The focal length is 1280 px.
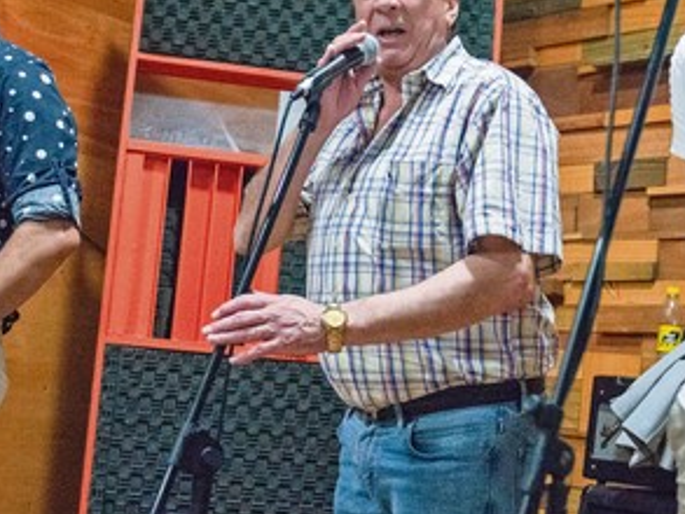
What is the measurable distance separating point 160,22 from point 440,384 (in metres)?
2.11

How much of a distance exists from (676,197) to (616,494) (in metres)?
1.12

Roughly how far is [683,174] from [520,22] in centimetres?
82

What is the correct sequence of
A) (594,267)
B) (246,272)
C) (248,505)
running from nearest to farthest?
(594,267) → (246,272) → (248,505)

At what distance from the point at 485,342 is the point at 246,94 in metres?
2.24

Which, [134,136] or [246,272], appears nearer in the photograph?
[246,272]

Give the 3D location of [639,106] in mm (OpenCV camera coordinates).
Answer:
(298, -151, 1268)

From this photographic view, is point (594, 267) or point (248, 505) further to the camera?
point (248, 505)

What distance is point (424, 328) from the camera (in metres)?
1.64

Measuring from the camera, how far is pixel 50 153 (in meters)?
2.18

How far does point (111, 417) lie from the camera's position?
3.37m

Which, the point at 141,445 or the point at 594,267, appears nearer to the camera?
the point at 594,267

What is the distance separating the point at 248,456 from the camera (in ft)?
11.1

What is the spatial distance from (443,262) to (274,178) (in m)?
0.33

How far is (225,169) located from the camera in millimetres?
3564

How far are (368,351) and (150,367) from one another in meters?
1.73

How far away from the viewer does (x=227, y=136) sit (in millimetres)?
3695

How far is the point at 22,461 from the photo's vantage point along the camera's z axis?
3.78 meters

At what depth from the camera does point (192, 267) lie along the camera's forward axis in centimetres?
352

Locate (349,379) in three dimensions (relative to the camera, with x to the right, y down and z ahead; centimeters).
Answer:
(1, 17, 180)

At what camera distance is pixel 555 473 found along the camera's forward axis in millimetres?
1116

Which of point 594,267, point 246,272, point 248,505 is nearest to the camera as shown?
point 594,267

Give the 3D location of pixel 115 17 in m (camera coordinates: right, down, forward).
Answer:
(-0.72, -0.76, 4.08)
